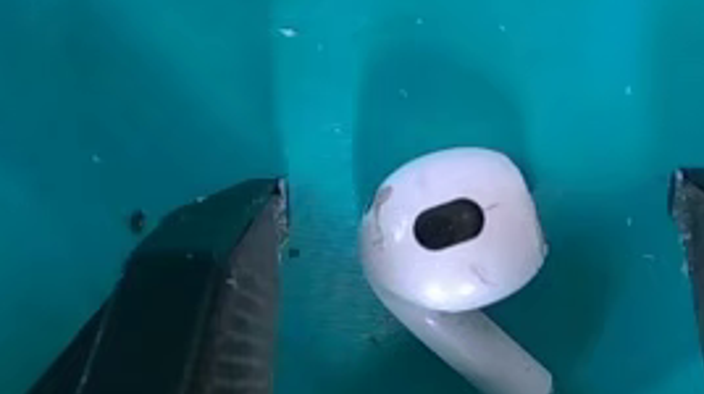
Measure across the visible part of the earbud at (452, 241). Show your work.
Actual size ≈ 2.3 cm
Opposite edges: (449, 151), (457, 371)
Apparent size = √((457 - 449)² + (371 - 151)²) = 220 px
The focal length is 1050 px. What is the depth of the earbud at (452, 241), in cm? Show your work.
Distance from the camera = focal length × actual size / apparent size = 1050 × 2.3 / 220 = 11.0 cm
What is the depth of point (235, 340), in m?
0.08
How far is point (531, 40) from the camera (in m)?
0.10
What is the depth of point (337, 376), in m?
0.11
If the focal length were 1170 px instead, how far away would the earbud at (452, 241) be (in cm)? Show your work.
Distance from the camera = focal length × actual size / apparent size = 1170 × 2.3 / 220 = 12.2 cm
